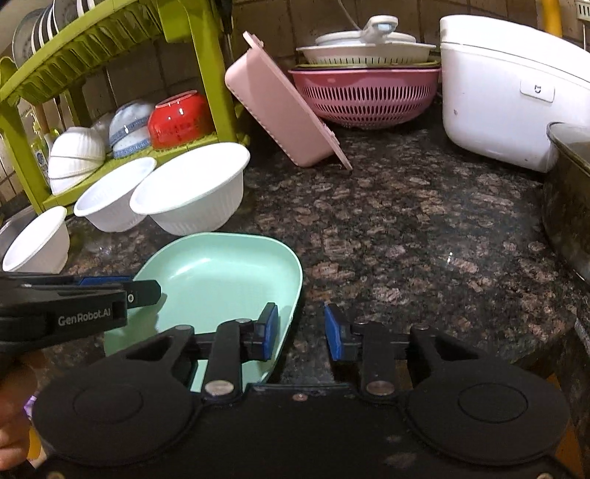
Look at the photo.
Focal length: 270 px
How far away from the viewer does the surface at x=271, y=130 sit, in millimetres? 304 millimeters.
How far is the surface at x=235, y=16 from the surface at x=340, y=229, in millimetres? 532 millimeters.
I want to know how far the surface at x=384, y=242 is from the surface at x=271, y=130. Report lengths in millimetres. 186 millimeters.
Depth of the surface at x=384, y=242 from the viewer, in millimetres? 221 millimeters.
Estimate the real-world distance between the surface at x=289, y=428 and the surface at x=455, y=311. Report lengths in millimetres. 157 millimeters.
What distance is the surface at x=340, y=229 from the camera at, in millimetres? 243 millimeters.
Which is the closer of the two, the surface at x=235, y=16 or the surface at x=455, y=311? The surface at x=455, y=311.
